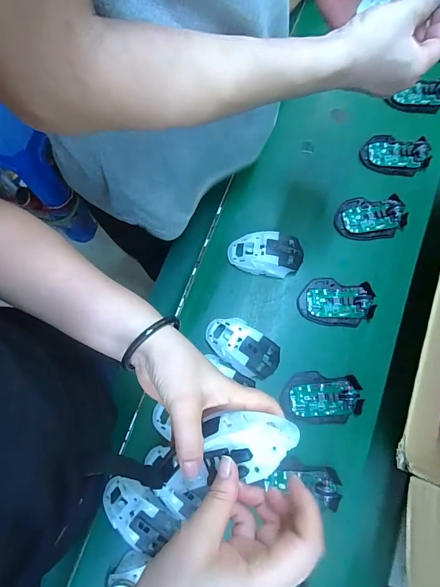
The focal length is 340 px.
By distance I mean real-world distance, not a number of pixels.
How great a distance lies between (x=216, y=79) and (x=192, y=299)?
333 mm

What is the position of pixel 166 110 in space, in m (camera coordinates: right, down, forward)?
(-0.041, -0.140, 0.266)

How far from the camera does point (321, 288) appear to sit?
1.769 ft

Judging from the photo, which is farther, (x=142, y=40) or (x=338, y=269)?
(x=338, y=269)

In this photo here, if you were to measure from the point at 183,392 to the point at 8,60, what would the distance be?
23.2 centimetres

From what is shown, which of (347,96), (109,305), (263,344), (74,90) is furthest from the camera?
(347,96)

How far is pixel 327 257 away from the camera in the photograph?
22.13 inches

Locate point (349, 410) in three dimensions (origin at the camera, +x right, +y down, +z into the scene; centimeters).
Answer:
(18.9, 17.3, 49.1)

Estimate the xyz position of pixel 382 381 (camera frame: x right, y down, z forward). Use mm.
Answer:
(256, 140, 530)

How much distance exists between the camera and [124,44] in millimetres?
232

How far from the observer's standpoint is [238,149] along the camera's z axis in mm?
491

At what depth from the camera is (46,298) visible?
0.285 meters

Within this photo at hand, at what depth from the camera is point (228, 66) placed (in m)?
0.266

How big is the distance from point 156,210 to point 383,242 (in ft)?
1.210

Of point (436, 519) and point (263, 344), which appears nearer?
point (436, 519)

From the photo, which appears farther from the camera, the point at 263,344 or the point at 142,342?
the point at 263,344

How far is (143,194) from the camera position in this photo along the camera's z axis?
0.445 meters

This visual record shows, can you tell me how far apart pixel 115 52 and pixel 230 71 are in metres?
0.087

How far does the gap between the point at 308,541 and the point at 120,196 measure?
1.356ft

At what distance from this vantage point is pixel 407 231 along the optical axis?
56.8 centimetres

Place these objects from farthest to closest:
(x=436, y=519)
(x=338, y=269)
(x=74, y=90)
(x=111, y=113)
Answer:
(x=338, y=269), (x=436, y=519), (x=111, y=113), (x=74, y=90)

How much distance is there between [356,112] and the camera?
2.069 ft

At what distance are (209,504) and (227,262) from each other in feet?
1.267
